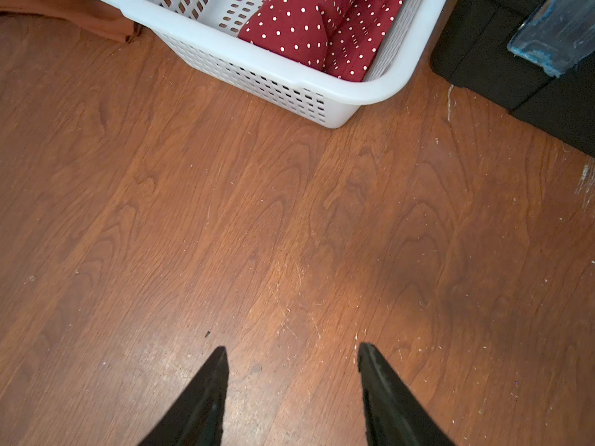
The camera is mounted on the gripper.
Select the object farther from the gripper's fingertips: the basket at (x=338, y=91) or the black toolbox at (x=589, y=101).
black toolbox

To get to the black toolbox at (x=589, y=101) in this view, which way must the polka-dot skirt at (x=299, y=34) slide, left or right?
right

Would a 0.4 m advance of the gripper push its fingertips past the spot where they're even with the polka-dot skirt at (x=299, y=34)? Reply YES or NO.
YES

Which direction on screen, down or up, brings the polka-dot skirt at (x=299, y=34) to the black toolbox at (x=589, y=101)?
down

